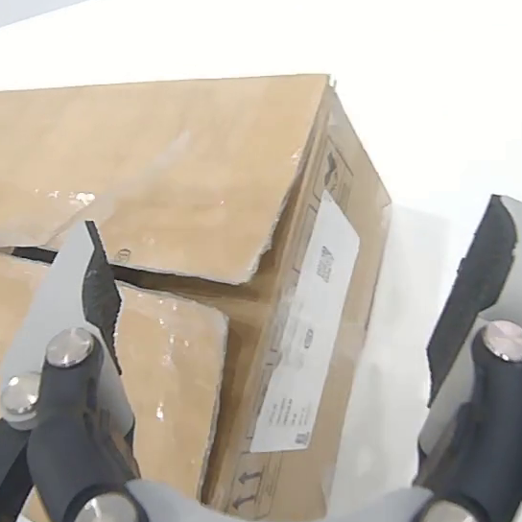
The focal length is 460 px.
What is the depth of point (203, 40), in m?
0.541
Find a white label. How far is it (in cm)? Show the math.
Position in the image: (312, 322)
Opposite edges: (277, 451), (341, 210)
Apparent size = sqrt((341 - 277)^2 + (451 - 210)^2) = 249 px
Real size: about 12.7 cm
Distance = focal length * real size / apparent size = 460 * 12.7 / 249 = 23.5 cm
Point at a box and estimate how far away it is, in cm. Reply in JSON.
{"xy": [235, 200], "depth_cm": 21.4}
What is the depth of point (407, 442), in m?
0.307
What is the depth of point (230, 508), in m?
0.188
